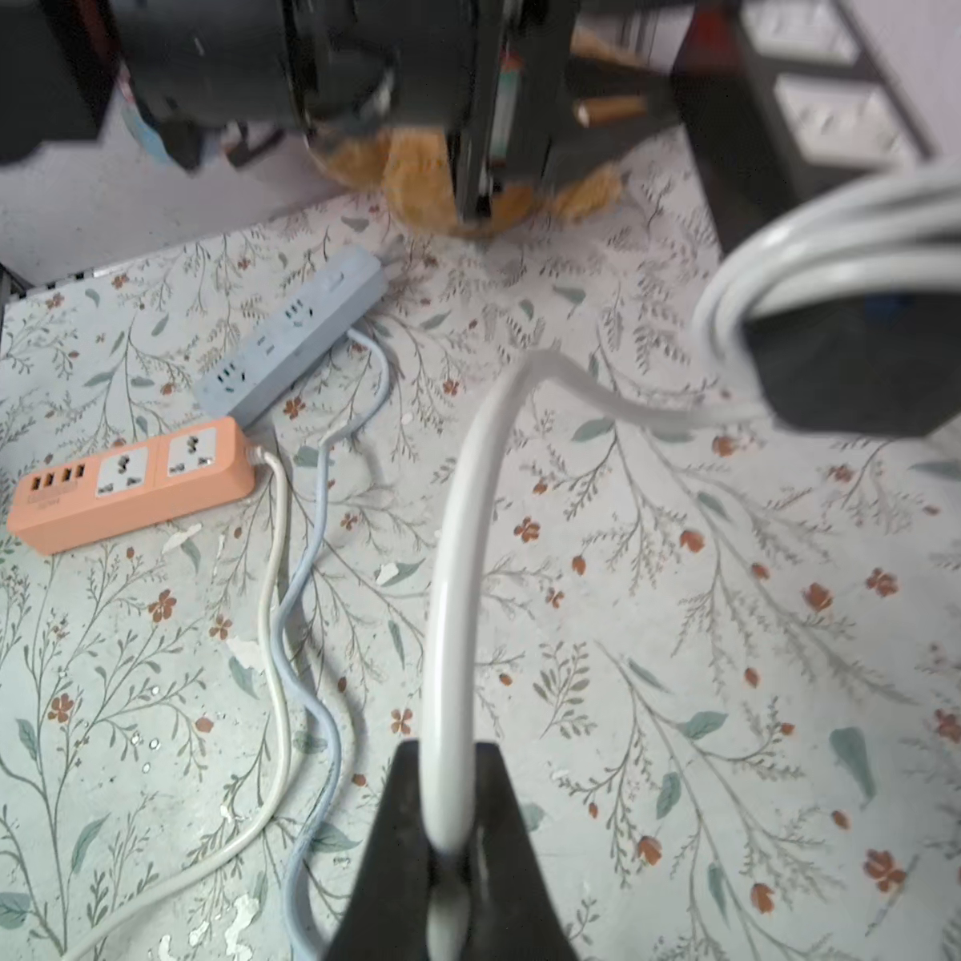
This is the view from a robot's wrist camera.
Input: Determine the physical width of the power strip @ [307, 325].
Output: 4.9 cm
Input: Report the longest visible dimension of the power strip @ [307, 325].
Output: 17.3 cm
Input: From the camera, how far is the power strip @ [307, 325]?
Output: 42.2 cm
